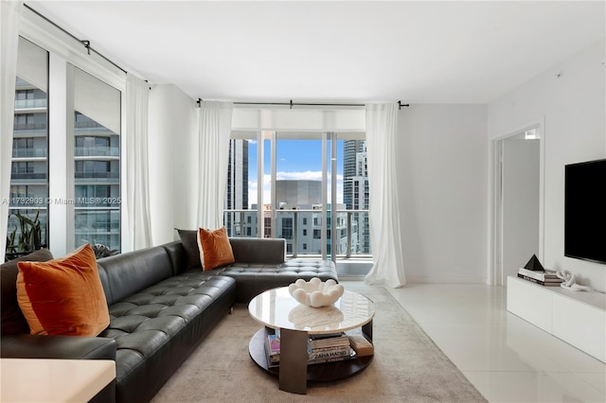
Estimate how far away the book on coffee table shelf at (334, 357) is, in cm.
215.9
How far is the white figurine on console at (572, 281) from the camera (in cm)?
294.9
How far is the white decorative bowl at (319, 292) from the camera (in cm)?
223.8
